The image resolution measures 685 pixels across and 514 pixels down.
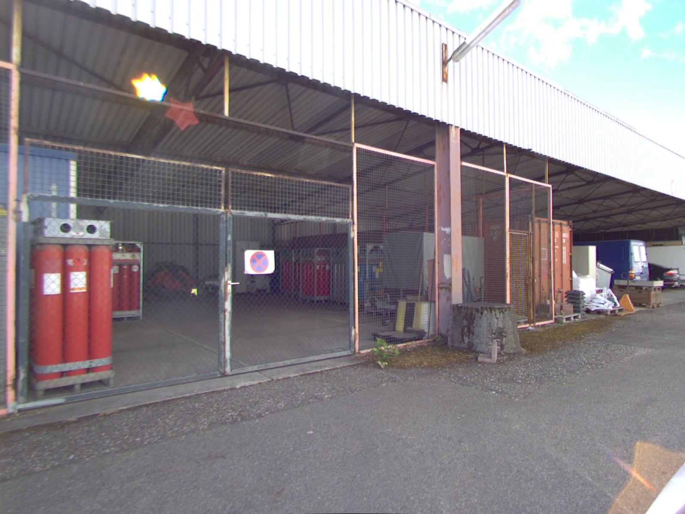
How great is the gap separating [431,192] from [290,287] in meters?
11.5

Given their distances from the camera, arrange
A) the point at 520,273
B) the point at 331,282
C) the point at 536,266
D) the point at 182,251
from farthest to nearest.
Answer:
the point at 182,251 > the point at 331,282 > the point at 520,273 > the point at 536,266

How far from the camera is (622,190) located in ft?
73.2

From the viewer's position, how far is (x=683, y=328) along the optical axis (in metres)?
9.03

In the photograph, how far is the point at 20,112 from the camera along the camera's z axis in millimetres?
4199

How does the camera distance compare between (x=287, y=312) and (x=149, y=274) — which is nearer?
(x=287, y=312)

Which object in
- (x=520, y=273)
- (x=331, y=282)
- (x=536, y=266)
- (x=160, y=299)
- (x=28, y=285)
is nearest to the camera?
(x=28, y=285)

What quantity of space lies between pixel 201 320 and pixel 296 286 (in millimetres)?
7440

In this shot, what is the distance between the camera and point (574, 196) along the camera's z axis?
75.7 feet

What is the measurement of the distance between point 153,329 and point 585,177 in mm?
16136

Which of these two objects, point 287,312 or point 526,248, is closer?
point 526,248

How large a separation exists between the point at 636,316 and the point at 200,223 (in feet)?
54.7

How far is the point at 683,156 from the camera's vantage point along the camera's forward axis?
53.3 ft

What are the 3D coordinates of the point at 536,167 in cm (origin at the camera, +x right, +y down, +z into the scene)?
(802, -357, 1730)

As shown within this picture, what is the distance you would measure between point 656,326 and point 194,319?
1088 cm

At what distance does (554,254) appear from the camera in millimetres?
11543

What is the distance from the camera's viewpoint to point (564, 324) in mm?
9498

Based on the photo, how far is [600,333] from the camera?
8578 mm

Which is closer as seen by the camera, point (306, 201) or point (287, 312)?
point (287, 312)

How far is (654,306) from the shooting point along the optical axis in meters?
13.4

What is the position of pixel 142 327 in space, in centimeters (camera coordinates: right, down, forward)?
(-434, 148, 944)

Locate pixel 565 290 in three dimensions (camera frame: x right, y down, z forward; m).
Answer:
(6.31, 0.90, 11.83)

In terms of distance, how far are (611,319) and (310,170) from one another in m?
10.7
